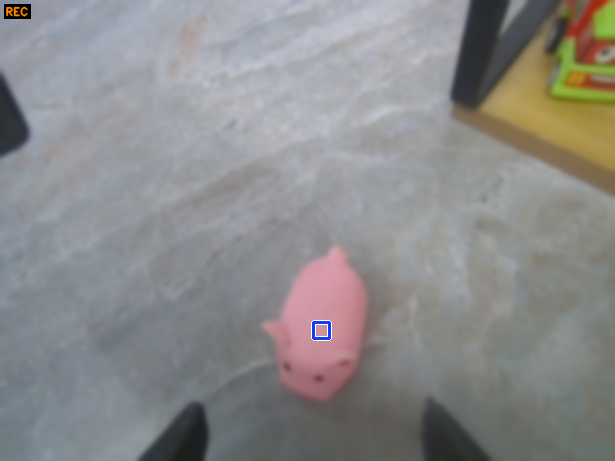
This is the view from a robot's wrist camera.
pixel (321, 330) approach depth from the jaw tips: 2.1 centimetres.
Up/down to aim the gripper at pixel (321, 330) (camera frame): Up.
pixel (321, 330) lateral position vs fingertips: Right by 0.4 centimetres.
